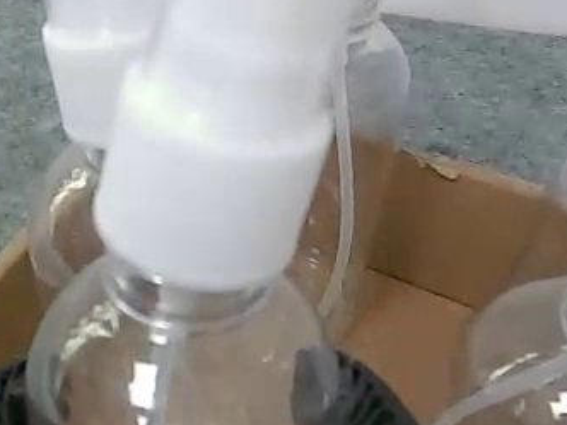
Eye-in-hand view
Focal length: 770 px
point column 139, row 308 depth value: 9 cm
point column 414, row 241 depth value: 24 cm
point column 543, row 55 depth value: 36 cm
